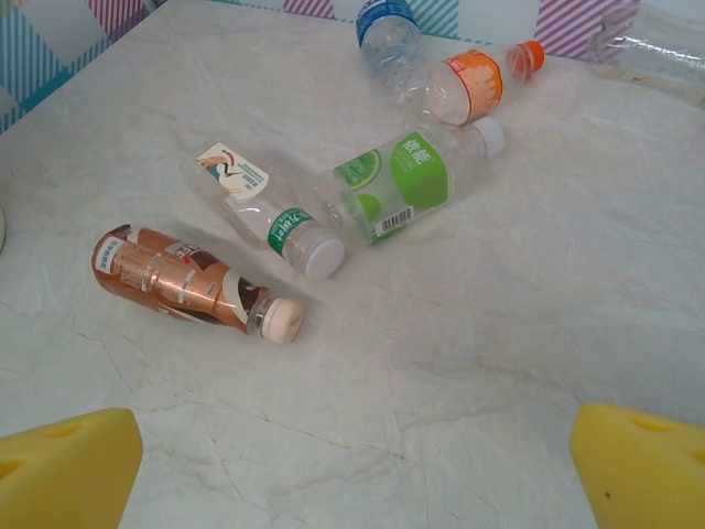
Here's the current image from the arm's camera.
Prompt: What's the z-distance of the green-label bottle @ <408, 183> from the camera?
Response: Roughly 32 cm

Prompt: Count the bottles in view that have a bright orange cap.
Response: One

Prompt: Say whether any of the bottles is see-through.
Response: Yes

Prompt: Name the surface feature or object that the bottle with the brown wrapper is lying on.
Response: It is lying on a pale, marble-patterned surface.

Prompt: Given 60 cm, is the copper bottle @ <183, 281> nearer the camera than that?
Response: Yep

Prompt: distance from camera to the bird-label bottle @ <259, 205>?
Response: Roughly 34 cm

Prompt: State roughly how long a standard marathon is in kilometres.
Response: About 42 kilometres

